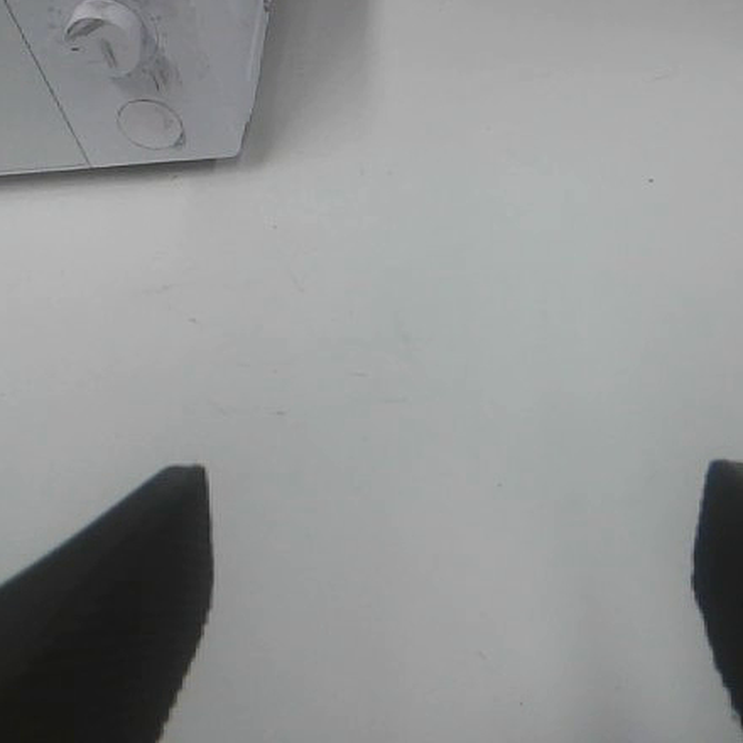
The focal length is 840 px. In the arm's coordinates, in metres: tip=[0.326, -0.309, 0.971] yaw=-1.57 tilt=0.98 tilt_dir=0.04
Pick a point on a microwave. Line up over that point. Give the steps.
Microwave: at (71, 49)
Going straight down, the gripper lands: below the picture
Error right in the picture ≈ -0.199 m
Error up in the picture ≈ 0.318 m
Picture right, in the arm's axes = (cos(yaw), sin(yaw)) = (cos(-1.57), sin(-1.57)) = (0.001, -1.000)
Picture up, in the arm's axes = (-sin(yaw), cos(yaw)) = (1.000, 0.001)
Move = error right × picture right + error up × picture up = -0.199 × (0.001, -1.000) + 0.318 × (1.000, 0.001) = (0.318, 0.199) m
Goal = tip + move = (0.326, -0.309) + (0.318, 0.199) = (0.644, -0.110) m
Length of the move = √(0.318² + 0.199²) = 0.375 m
Lined up before moving (within 0.02 m)? 0.375 ≥ 0.02, so no
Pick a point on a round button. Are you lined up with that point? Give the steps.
Round button: at (151, 122)
Going straight down, the gripper lands: below the picture
Error right in the picture ≈ -0.181 m
Error up in the picture ≈ 0.331 m
Picture right, in the arm's axes = (cos(yaw), sin(yaw)) = (cos(-1.57), sin(-1.57)) = (0.001, -1.000)
Picture up, in the arm's axes = (-sin(yaw), cos(yaw)) = (1.000, 0.001)
Move = error right × picture right + error up × picture up = -0.181 × (0.001, -1.000) + 0.331 × (1.000, 0.001) = (0.331, 0.181) m
Goal = tip + move = (0.326, -0.309) + (0.331, 0.181) = (0.657, -0.128) m
Length of the move = √(0.331² + 0.181²) = 0.377 m
Lined up (within 0.02 m)? 0.377 ≥ 0.02, so no
